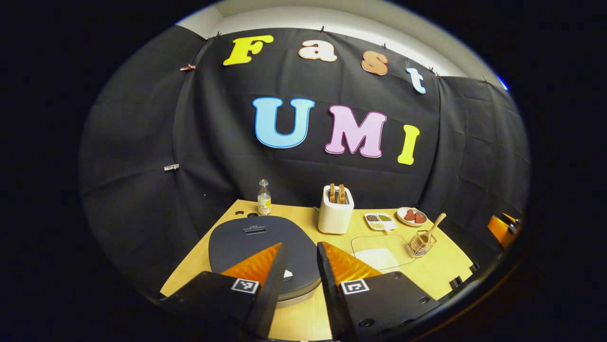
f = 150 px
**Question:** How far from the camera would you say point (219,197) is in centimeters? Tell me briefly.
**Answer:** Looks like 80.0 cm.

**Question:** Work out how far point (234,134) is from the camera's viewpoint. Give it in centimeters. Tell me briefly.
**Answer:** I'd estimate 73.3 cm.

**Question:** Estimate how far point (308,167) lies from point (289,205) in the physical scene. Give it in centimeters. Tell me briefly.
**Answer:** Approximately 27.7 cm.

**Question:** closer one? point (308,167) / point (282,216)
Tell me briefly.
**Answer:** Point (282,216) is nearer.

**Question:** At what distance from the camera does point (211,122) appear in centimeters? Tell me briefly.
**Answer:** Somewhere near 69.2 cm.

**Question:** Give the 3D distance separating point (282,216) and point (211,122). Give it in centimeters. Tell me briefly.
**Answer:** It's about 69.1 cm.

